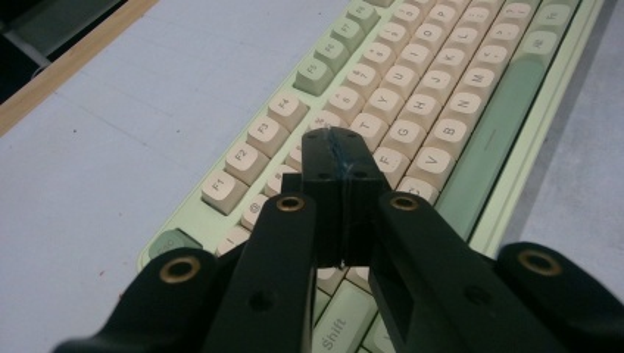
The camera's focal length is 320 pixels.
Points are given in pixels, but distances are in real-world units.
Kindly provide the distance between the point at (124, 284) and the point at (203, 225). Around 7.3cm.
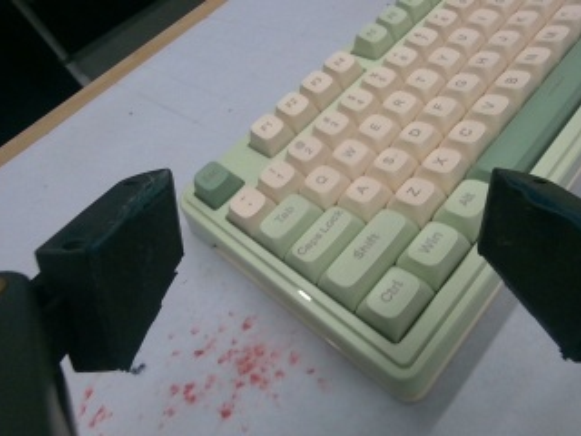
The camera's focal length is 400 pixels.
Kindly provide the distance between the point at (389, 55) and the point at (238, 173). Around 10.1cm.
